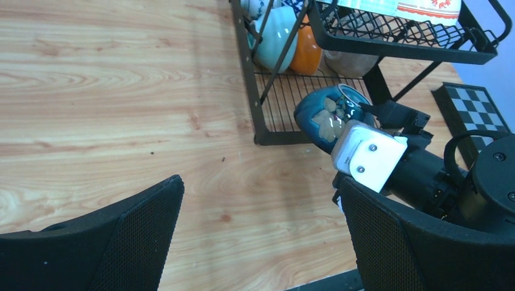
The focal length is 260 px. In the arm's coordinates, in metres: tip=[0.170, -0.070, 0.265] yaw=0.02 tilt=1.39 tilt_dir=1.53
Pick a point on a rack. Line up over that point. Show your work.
Rack: pixel (392, 43)
Going straight down, the gripper lands at: (208, 245)
Offset right in the image ≈ 0.150 m
Offset up in the image ≈ 0.182 m
Image right, in the arm's axes = (cos(yaw), sin(yaw)) = (cos(0.02), sin(0.02)) = (1.000, 0.020)
Image up, in the arm's axes = (-sin(yaw), cos(yaw)) = (-0.020, 1.000)
Move = offset right × image right + offset up × image up = 0.150 × (1.000, 0.020) + 0.182 × (-0.020, 1.000) = (0.146, 0.185) m
New position = tip + move = (0.170, -0.070) + (0.146, 0.185) = (0.316, 0.115) m
Length of the move = √(0.146² + 0.185²) = 0.236 m
Lined up to begin with (within 0.02 m)? 0.236 ≥ 0.02, so no
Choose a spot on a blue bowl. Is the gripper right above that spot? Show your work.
Blue bowl: pixel (313, 113)
Going straight down, the gripper lands at: (208, 245)
Offset right in the image ≈ 0.107 m
Offset up in the image ≈ 0.155 m
Image right, in the arm's axes = (cos(yaw), sin(yaw)) = (cos(0.02), sin(0.02)) = (1.000, 0.020)
Image up, in the arm's axes = (-sin(yaw), cos(yaw)) = (-0.020, 1.000)
Move = offset right × image right + offset up × image up = 0.107 × (1.000, 0.020) + 0.155 × (-0.020, 1.000) = (0.104, 0.157) m
New position = tip + move = (0.170, -0.070) + (0.104, 0.157) = (0.274, 0.087) m
Length of the move = √(0.104² + 0.157²) = 0.188 m
Lined up (within 0.02 m)? 0.188 ≥ 0.02, so no
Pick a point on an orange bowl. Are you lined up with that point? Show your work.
Orange bowl: pixel (308, 51)
Going straight down, the gripper lands at: (208, 245)
Offset right in the image ≈ 0.131 m
Offset up in the image ≈ 0.326 m
Image right, in the arm's axes = (cos(yaw), sin(yaw)) = (cos(0.02), sin(0.02)) = (1.000, 0.020)
Image up, in the arm's axes = (-sin(yaw), cos(yaw)) = (-0.020, 1.000)
Move = offset right × image right + offset up × image up = 0.131 × (1.000, 0.020) + 0.326 × (-0.020, 1.000) = (0.124, 0.329) m
New position = tip + move = (0.170, -0.070) + (0.124, 0.329) = (0.294, 0.259) m
Length of the move = √(0.124² + 0.329²) = 0.352 m
Lined up (within 0.02 m)? 0.352 ≥ 0.02, so no
